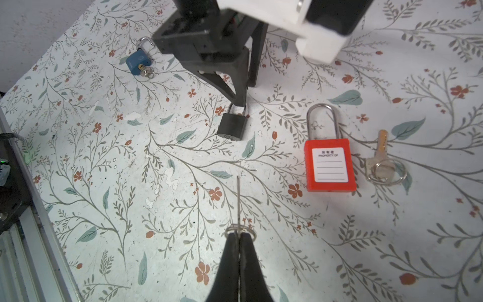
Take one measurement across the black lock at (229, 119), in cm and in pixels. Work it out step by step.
Real span ≈ 3.2 cm
Opposite edges: (221, 117), (245, 124)
Span in pixels = √((245 − 221)² + (124 − 117)²) = 25 px
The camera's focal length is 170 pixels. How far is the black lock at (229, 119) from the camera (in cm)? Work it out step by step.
Distance = focal length × real span ÷ span in pixels = 170 × 3.2 ÷ 25 = 21.8 cm
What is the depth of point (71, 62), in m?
0.381
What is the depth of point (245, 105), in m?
0.212
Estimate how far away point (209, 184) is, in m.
0.202
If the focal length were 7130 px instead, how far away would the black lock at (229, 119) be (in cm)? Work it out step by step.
Distance = focal length × real span ÷ span in pixels = 7130 × 3.2 ÷ 25 = 912.6 cm
